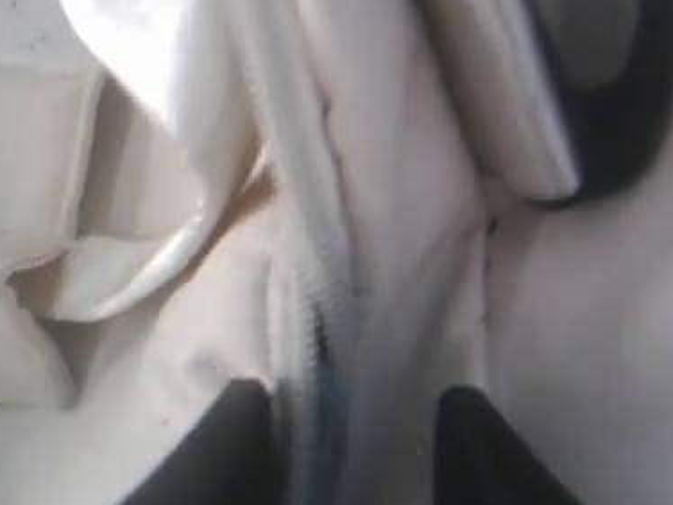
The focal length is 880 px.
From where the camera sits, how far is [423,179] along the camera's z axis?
4.80 inches

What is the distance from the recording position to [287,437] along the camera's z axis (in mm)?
109

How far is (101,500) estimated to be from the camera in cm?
16.7

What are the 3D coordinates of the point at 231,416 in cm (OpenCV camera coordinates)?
(-1.2, 1.9, 10.4)

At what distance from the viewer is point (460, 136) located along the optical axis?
130 millimetres

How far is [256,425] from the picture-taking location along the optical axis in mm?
104

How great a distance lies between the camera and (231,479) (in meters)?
0.091

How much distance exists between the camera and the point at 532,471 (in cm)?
9.4

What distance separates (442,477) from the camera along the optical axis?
0.111 meters

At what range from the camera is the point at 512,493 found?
0.089m
